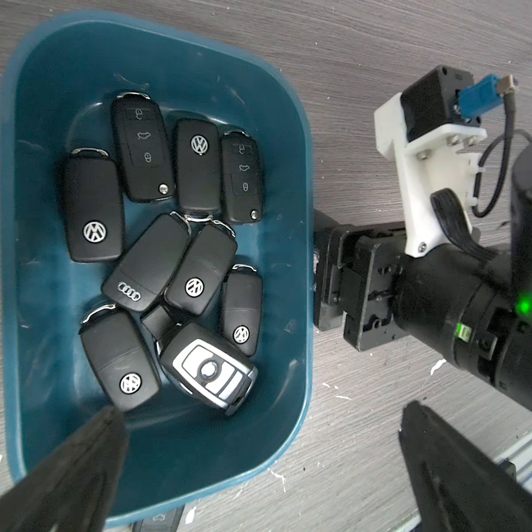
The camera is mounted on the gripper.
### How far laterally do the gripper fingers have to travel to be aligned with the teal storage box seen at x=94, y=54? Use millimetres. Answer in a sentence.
The arm's lateral step to align the jaws with the teal storage box seen at x=94, y=54 is 90 mm left.

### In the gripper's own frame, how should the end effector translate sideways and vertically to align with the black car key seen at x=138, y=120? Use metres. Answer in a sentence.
The sideways and vertical offset from the gripper's axis to the black car key seen at x=138, y=120 is 0.078 m left and 0.075 m up.

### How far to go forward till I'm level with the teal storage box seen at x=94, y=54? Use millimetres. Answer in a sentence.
Depth-wise, along the approach, the teal storage box seen at x=94, y=54 lies in front of the fingers by 131 mm.

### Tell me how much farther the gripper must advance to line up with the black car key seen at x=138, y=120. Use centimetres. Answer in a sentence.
The approach-axis offset between the TCP and the black car key seen at x=138, y=120 is 14.9 cm.

